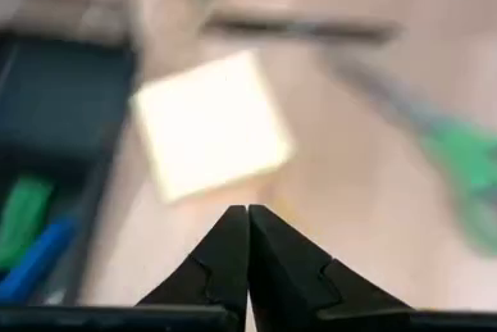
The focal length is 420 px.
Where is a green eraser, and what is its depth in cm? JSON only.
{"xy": [27, 203], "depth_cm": 23.4}
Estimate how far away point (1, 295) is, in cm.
21.3
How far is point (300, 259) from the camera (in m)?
0.07
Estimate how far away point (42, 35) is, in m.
0.29
